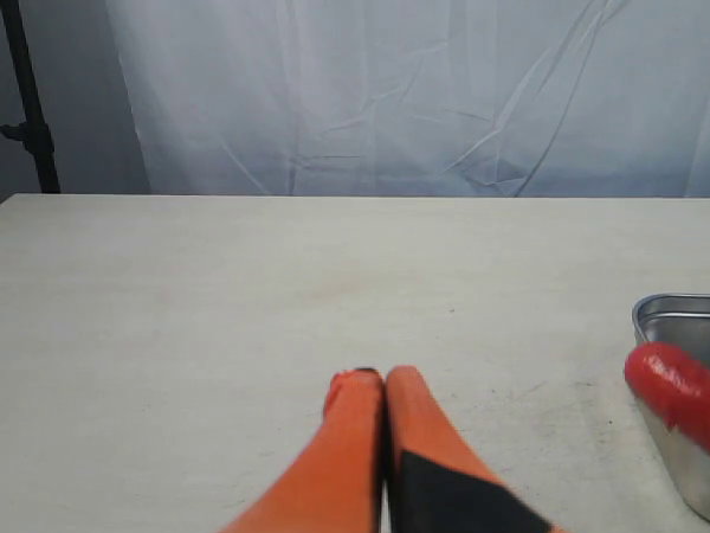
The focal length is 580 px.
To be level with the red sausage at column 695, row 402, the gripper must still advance 6.1 in.
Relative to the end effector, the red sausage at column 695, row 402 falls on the right.
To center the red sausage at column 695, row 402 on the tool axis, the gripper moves 6.3 in to the right and 4.0 in down.
